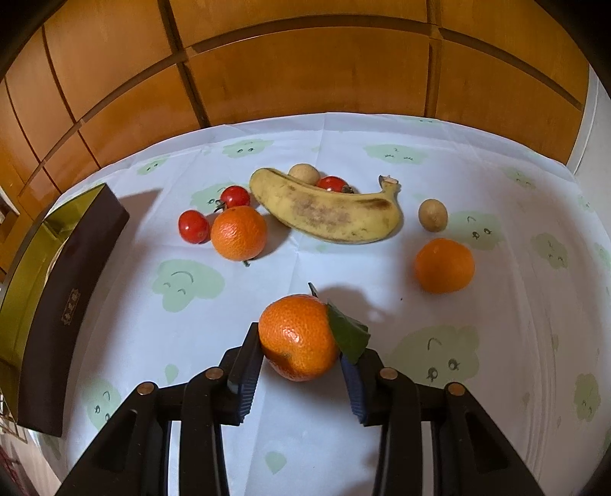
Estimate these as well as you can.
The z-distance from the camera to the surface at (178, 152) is 29.9cm.
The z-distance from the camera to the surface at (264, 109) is 31.8cm.
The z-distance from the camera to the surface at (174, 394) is 6.6cm.
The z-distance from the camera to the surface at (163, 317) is 14.8cm.
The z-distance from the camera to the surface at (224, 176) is 23.5cm.
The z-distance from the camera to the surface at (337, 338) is 9.1cm.
